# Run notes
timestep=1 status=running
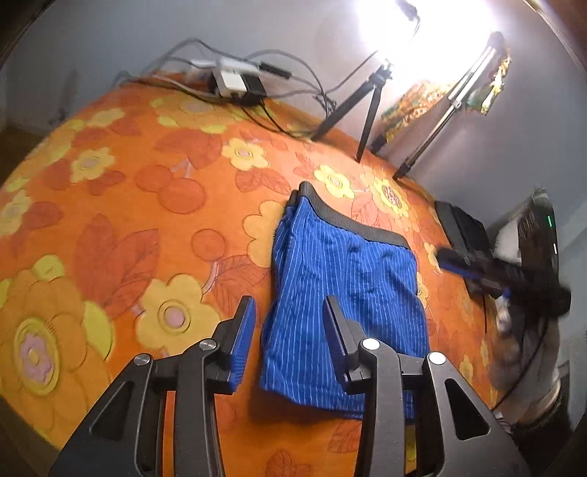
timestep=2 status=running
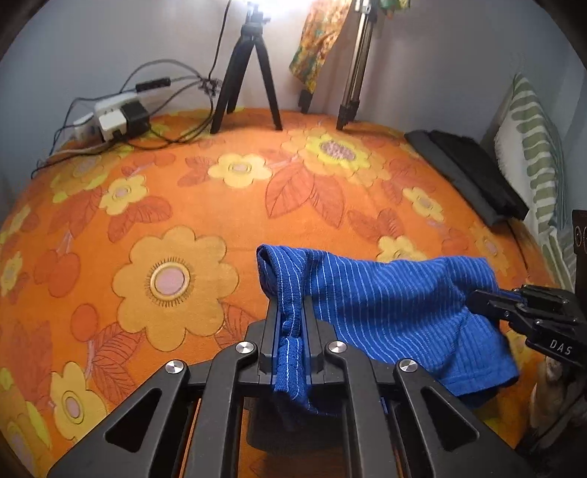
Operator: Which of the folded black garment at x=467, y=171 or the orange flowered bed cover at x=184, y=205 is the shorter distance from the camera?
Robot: the orange flowered bed cover
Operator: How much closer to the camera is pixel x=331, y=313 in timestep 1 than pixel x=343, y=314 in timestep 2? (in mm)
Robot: 24 mm
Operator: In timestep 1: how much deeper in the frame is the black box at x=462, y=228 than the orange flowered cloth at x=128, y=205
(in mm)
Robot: about 306 mm
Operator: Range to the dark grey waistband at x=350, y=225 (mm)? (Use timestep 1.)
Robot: about 280 mm
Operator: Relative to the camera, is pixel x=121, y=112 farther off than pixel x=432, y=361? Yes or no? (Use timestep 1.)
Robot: yes
